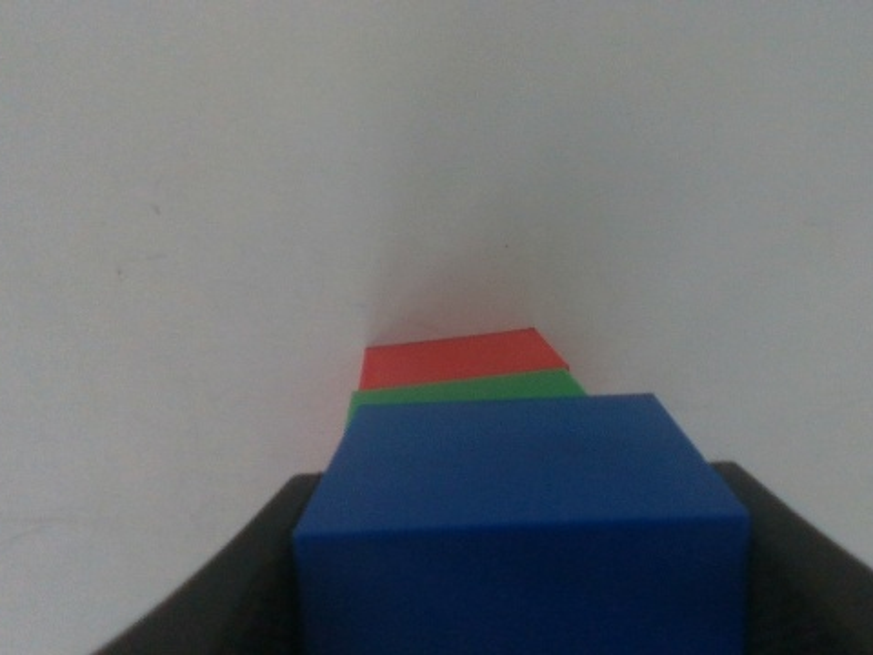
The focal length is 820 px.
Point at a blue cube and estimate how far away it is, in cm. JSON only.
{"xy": [522, 526], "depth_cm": 9.9}
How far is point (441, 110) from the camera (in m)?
0.236
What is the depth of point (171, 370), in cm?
23.4
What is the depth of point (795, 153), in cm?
25.4
